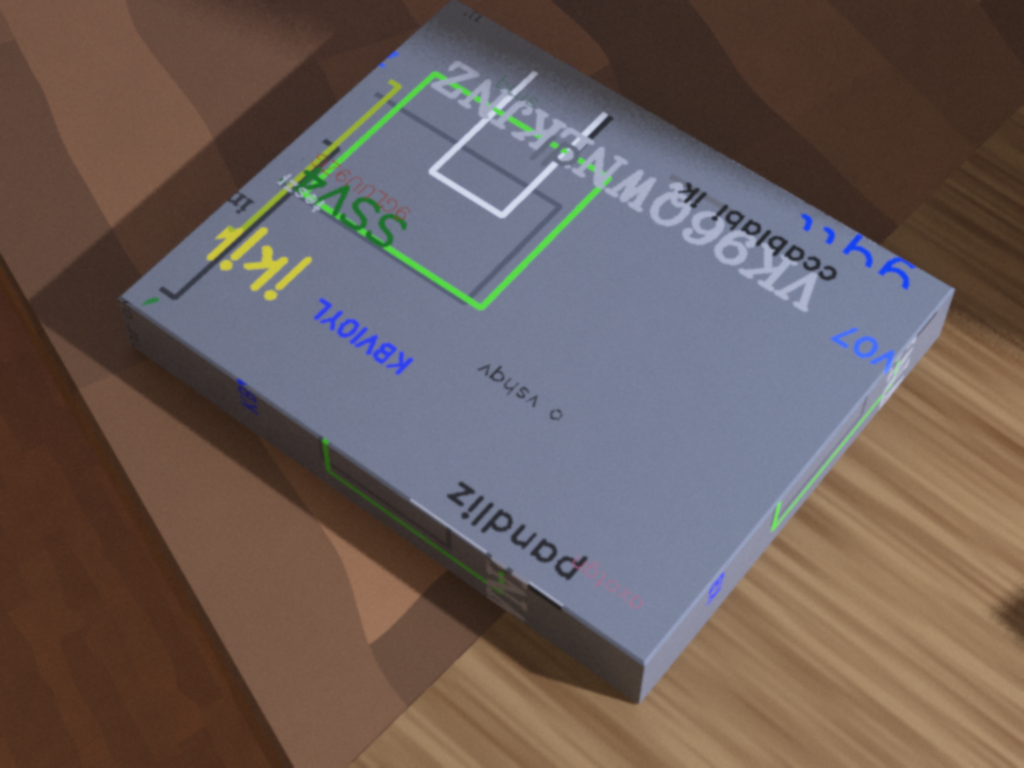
real distance the spot at pixel x=405, y=61 to the box located at x=541, y=337 (centimetres): 11.1
depth to the box located at x=541, y=337 (centimetres): 54.3
distance to the spot at pixel x=22, y=342 minus distance to the spot at pixel x=234, y=305 (centimetres): 99.5
range the spot at pixel x=226, y=626 to the spot at pixel x=22, y=342 (centimetres): 107.3
lens-to-spot at pixel x=405, y=61 distance (centimetres): 60.0
